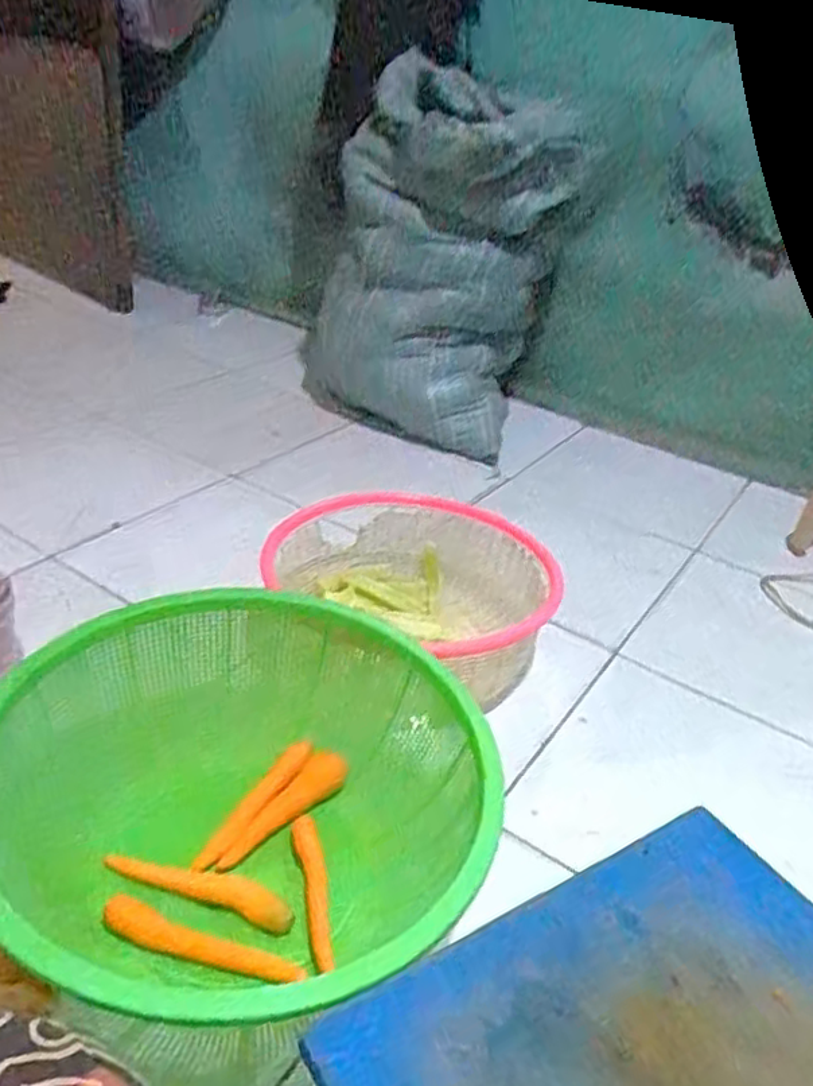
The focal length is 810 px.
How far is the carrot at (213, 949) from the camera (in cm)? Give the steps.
Edge pixels: (105, 904), (298, 981)
Physical size ≈ 15.0 cm
Apparent size = √((298 − 105)² + (981 − 904)²) = 208 px
Depth = focal length × physical size ÷ apparent size = 810 × 15.0 ÷ 208 = 58.4 cm
